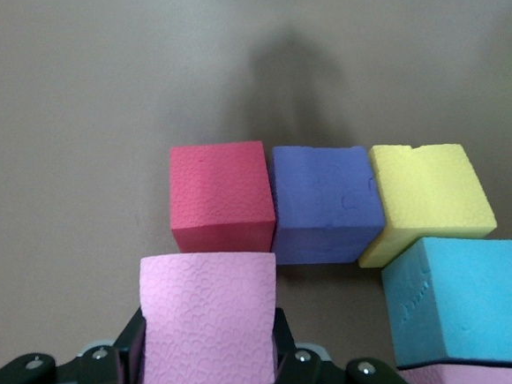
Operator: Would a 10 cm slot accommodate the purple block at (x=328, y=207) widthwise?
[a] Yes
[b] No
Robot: [a] Yes
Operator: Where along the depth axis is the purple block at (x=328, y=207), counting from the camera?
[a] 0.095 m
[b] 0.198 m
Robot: [b] 0.198 m
